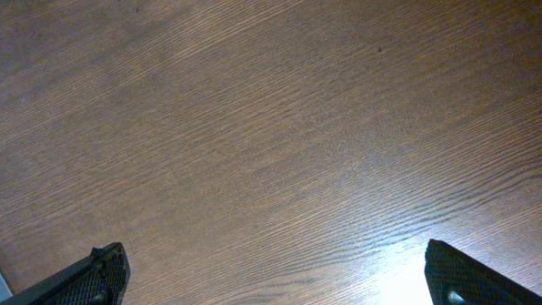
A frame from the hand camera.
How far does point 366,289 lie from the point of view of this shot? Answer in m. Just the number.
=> 0.311
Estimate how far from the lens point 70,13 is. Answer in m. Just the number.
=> 0.318
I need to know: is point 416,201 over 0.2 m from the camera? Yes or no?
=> yes
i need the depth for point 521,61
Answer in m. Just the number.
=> 0.305
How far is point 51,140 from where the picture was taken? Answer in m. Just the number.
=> 0.319
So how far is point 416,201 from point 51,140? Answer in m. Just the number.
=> 0.398
